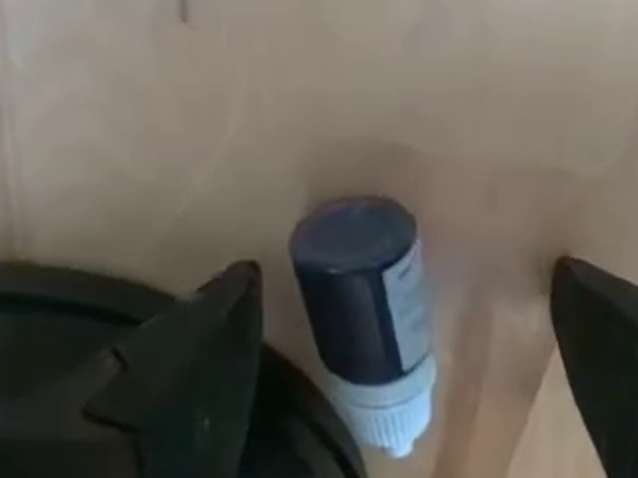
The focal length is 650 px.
<question>Width across the small bottle, please. (Unit: meters) Return JSON.</question>
<answer>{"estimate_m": 0.018}</answer>
<question>Distance of the small bottle from the lens in meters? Return JSON.</question>
<answer>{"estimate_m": 0.091}</answer>
